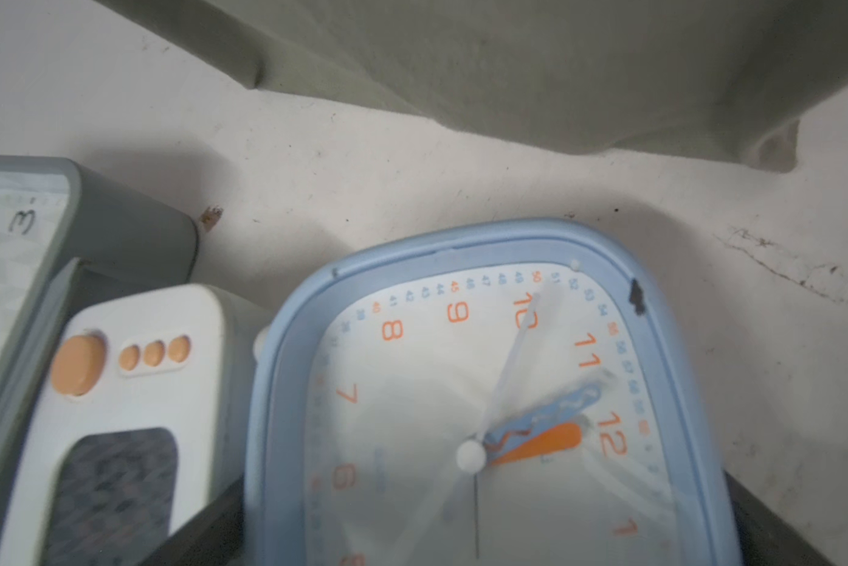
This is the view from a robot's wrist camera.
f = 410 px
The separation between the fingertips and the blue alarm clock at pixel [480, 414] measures 0.019 m.
